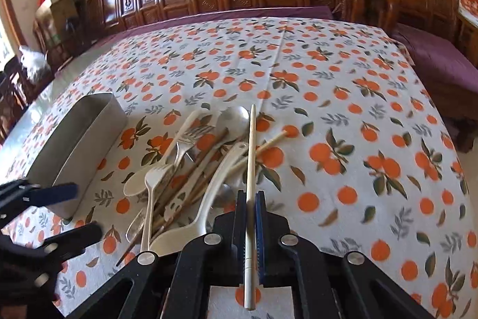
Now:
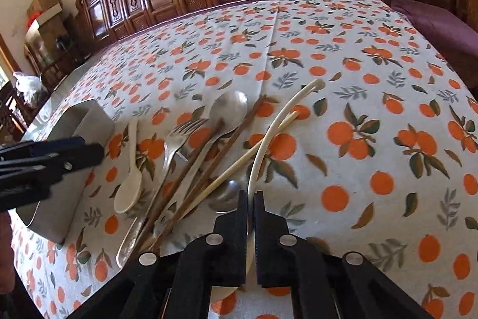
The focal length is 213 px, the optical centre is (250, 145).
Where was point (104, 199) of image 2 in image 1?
[116, 183]
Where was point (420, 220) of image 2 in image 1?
[375, 228]
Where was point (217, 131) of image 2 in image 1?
[221, 139]
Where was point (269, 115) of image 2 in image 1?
[265, 130]
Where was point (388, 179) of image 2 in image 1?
[353, 193]
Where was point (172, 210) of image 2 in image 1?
[181, 198]
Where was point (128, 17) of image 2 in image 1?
[140, 8]
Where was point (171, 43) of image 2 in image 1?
[183, 47]
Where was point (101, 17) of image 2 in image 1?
[113, 4]
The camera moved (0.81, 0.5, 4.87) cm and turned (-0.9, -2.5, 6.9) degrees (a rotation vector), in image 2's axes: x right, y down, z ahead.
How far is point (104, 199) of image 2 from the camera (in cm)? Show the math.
Match in image 1: (116, 183)
Lens distortion: too large to triangulate
Estimated depth ≈ 19.3 cm
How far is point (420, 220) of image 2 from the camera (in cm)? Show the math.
Match in image 1: (375, 228)
Lens distortion: too large to triangulate
Estimated depth ≈ 11.2 cm
